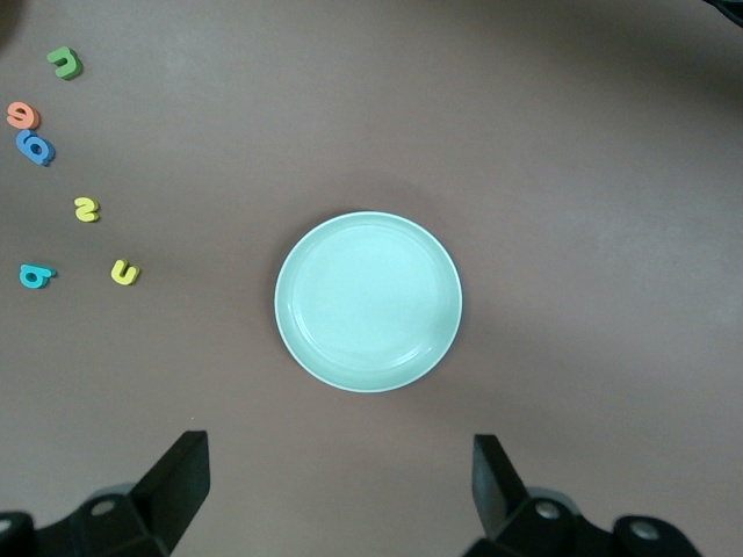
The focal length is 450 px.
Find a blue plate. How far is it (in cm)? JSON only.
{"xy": [367, 301], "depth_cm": 49.7}
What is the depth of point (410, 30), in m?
0.447
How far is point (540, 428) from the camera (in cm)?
53.8
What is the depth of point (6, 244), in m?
0.479
